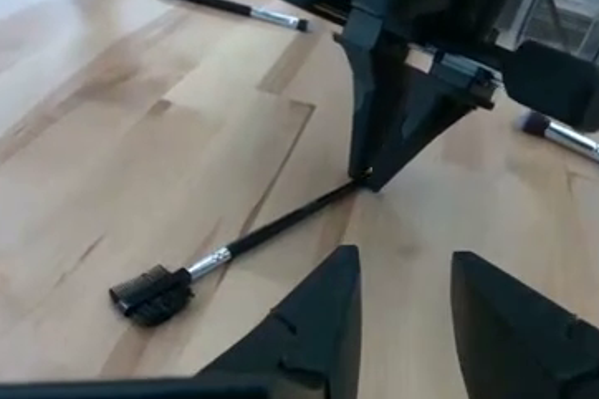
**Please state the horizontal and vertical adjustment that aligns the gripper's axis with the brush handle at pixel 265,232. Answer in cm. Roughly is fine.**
Left 6 cm; down 5 cm.

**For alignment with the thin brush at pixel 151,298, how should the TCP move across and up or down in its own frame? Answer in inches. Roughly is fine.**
Left 4 in; down 2 in.

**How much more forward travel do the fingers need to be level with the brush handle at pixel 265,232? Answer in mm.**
128 mm.

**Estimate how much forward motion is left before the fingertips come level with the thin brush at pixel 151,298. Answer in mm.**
78 mm.

